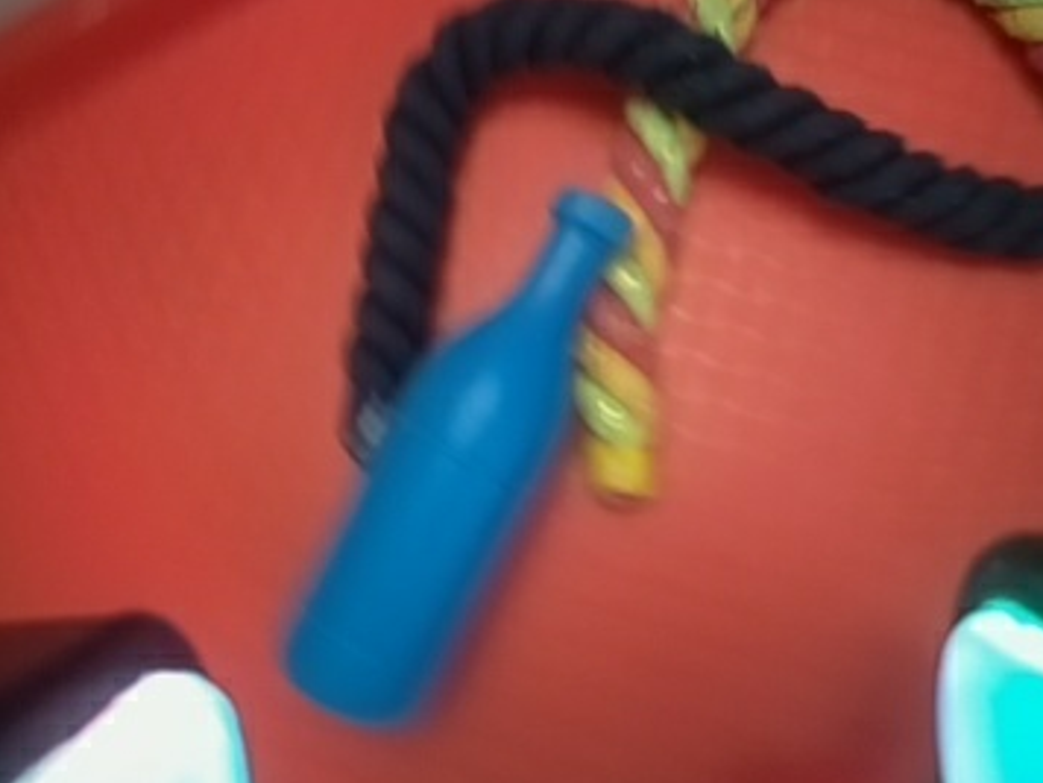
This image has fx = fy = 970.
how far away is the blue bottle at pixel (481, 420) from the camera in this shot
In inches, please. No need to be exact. About 7 in.
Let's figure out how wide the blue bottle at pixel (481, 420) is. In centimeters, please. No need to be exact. About 3 cm.
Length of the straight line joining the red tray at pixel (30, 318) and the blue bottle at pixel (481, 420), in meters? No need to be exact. About 0.11 m.
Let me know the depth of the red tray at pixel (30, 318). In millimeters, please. About 212 mm.
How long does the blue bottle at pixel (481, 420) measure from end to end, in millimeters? About 103 mm.
